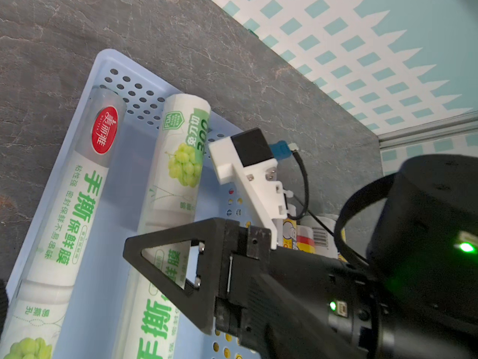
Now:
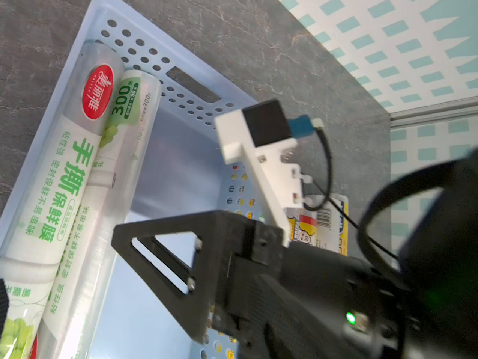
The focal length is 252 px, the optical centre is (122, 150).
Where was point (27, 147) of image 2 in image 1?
[41, 179]
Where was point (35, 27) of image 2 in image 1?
[47, 75]
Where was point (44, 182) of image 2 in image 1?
[60, 211]
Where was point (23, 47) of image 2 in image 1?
[37, 93]
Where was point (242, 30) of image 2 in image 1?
[229, 67]
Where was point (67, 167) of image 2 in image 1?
[80, 196]
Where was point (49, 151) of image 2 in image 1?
[64, 182]
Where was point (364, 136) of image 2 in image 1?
[355, 157]
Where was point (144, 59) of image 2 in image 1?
[142, 99]
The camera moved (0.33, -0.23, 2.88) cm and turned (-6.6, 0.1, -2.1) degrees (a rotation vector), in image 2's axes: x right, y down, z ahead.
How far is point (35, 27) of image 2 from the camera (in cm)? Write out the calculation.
Match in image 1: (47, 75)
Lens distortion: small, but non-square pixels can throw off triangulation
Estimated depth ≈ 25.8 cm
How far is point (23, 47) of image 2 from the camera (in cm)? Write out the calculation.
Match in image 1: (37, 93)
Lens distortion: small, but non-square pixels can throw off triangulation
Estimated depth ≈ 25.0 cm
